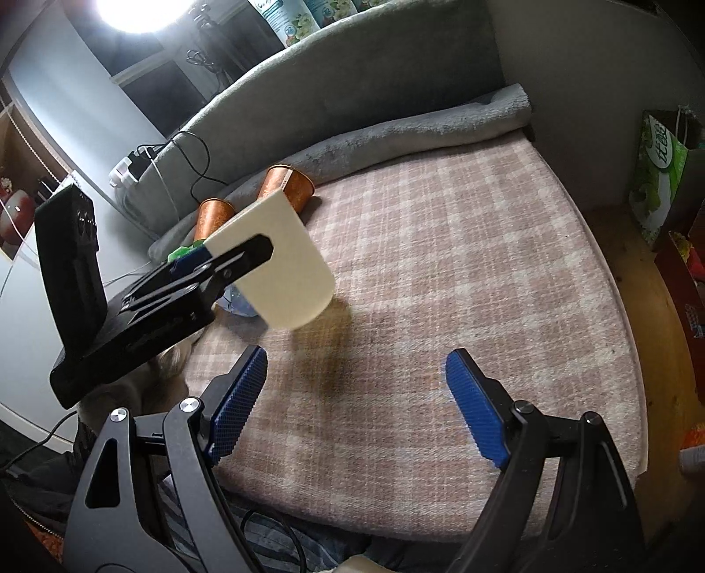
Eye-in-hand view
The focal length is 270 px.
Prompt: Checking: how far is the checked blanket at (441,265) from my camera right now, in mm? Roughly is fine. Digits only.
Response: 222

Prompt: How distant is the spot at (500,246) from the checked blanket at (441,265), in mm? Roughly is fine. Digits only.
Response: 54

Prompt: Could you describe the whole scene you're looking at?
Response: I'm looking at a padded surface covered in pink and cream fabric, with a rolled grey blanket or cushion along its far side and a bright lamp at the top left. On the left, another black gripper holds a cream-coloured cup, with two orange-brown cups behind it. My own open jaws, with blue ridged pads, are at the bottom, and a green and white bag stands on the wooden floor to the right.

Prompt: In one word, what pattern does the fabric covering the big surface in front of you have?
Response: Plaid

Prompt: I'd like to know the distance between the spot at (206,385) and the spot at (339,186). Answer in mm. Roughly is fine. Digits only.
Response: 312

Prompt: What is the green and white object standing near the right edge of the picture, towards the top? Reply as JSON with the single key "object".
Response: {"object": "bag"}

